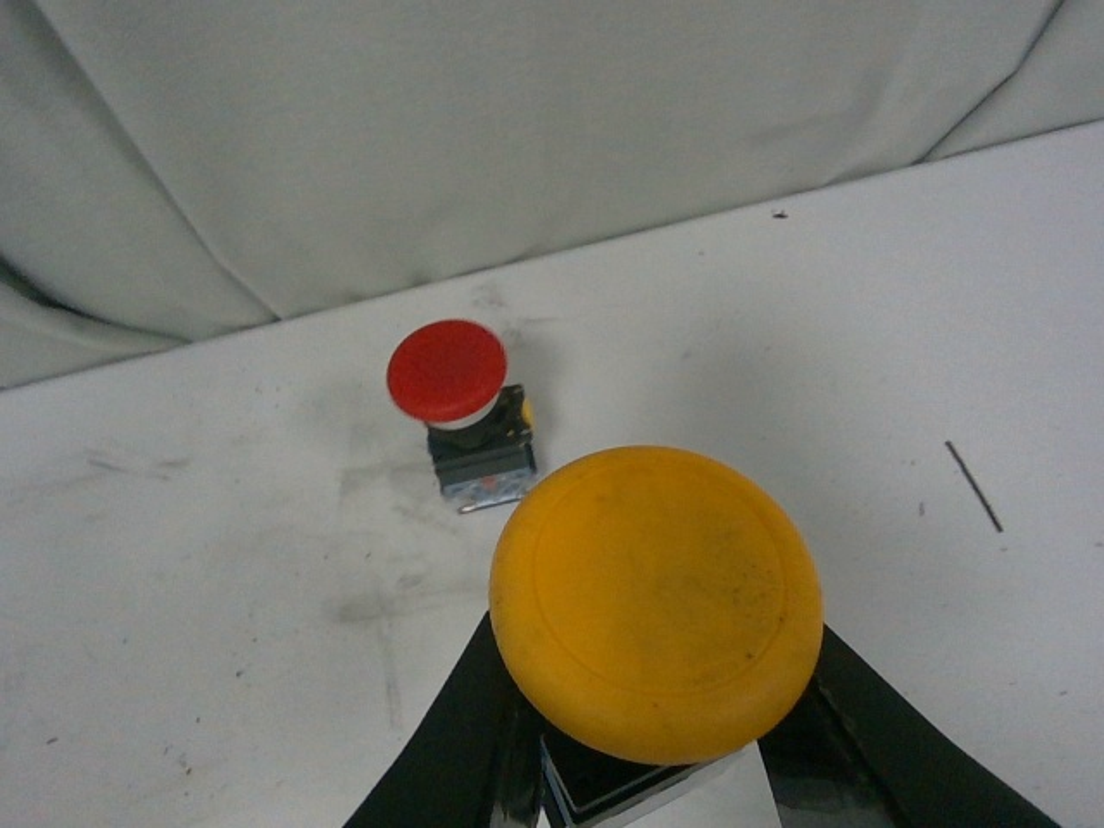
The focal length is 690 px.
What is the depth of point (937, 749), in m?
0.068
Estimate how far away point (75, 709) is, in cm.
24.7
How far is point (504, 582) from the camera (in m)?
0.074
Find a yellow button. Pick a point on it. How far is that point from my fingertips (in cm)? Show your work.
Where the fingertips would meet: at (607, 576), depth ≈ 10.0 cm
Yellow button: at (658, 616), depth ≈ 7.0 cm
Forward = object depth - fingertip depth = 7.0 - 10.0 = -3.0 cm
Right of the fingertips ≈ 0.3 cm
Down from the fingertips ≈ -0.3 cm
Distance = √(forward² + right² + down²) = √((-3.0)² + 0.3² + (-0.3)²) = 3.0 cm
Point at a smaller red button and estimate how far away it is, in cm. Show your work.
Location: (445, 370)
Opposite edges: (390, 393), (502, 348)
Apparent size = √((502 - 390)² + (393 - 348)²) = 121 px
Physical size ≈ 3.7 cm
Depth = focal length · physical size / apparent size = 690 · 3.7 / 121 = 21.1 cm
